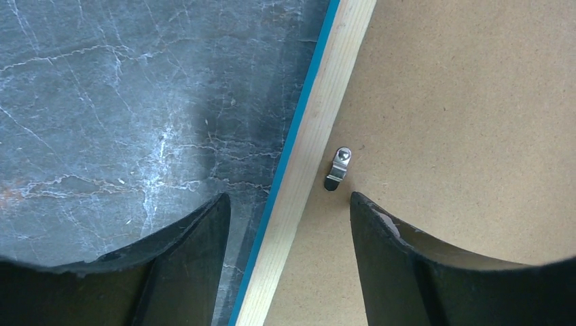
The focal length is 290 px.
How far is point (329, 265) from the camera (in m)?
0.170
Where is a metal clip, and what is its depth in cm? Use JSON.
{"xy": [341, 161], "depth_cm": 15.2}
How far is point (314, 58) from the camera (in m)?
0.138
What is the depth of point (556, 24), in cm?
15.3
